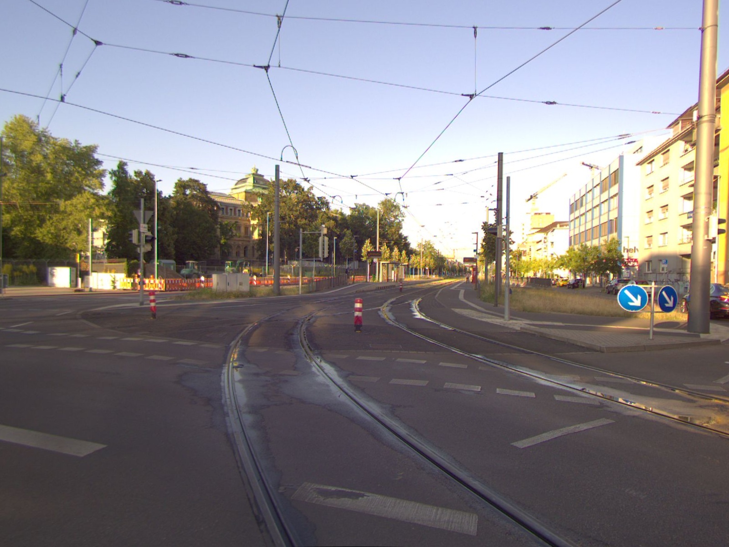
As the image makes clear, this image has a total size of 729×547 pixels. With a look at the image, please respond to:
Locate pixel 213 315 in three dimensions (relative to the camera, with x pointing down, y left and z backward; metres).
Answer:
(1.26, 4.67, -13.77)

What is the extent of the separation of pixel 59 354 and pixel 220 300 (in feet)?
42.2

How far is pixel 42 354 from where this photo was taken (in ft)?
23.7

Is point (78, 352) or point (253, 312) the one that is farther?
point (253, 312)

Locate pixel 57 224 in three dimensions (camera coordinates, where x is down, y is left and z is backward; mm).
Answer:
(-6412, 42102, -60434)

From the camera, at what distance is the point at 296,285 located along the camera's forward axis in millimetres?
33651

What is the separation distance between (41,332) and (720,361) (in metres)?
13.4

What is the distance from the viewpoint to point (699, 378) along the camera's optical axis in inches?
258

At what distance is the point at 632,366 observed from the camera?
287 inches

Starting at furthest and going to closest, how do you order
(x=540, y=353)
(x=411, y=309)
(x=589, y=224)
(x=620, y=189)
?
(x=589, y=224)
(x=620, y=189)
(x=411, y=309)
(x=540, y=353)

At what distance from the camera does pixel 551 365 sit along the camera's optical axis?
24.0 feet

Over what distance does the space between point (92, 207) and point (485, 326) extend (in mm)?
61380

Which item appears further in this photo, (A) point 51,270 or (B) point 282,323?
(A) point 51,270

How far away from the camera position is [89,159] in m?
64.7

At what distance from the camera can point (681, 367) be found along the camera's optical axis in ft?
23.8

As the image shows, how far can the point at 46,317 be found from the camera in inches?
491

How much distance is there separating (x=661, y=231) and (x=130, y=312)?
5258cm

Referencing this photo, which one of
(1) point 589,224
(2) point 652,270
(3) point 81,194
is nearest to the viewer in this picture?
(2) point 652,270

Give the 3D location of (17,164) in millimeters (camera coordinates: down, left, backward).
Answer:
(-14841, 49158, -62392)

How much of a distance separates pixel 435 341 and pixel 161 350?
5.41 metres

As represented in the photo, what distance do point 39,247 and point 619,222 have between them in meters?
80.9

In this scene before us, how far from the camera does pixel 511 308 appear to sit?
18136 mm
